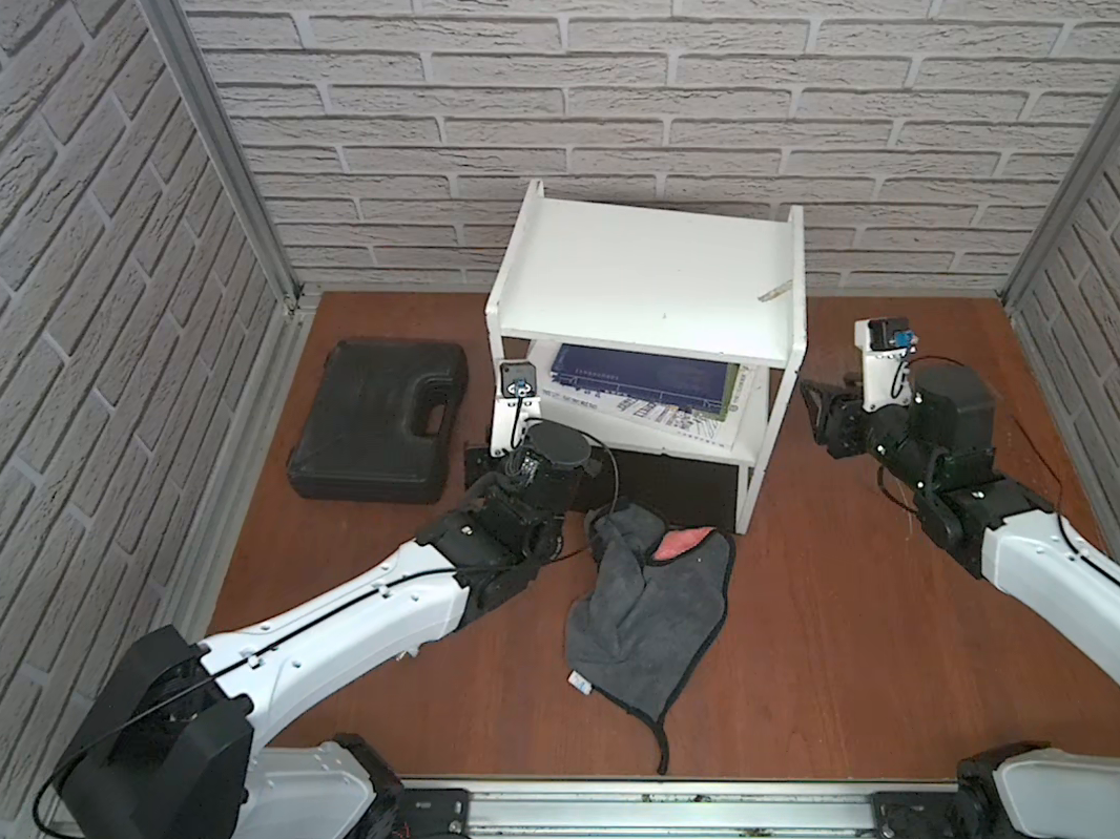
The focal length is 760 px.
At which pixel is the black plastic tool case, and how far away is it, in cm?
(343, 423), 100.2 cm
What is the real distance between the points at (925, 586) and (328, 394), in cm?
80.8
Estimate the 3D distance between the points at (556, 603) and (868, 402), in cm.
42.5
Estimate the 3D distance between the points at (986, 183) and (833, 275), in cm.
26.1
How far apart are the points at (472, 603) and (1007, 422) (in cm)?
84.2
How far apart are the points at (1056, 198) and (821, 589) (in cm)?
67.3
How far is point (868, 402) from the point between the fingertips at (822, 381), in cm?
11.1
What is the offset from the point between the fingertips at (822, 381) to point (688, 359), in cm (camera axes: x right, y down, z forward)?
-16.5, -2.4, -14.8
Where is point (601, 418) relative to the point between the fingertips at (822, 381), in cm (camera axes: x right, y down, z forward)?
-24.9, 4.2, 0.0
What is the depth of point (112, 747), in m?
0.428
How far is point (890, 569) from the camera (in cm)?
93.3
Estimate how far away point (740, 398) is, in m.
0.869
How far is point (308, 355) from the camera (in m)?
1.142
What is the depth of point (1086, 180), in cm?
105.6
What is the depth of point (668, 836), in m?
0.766
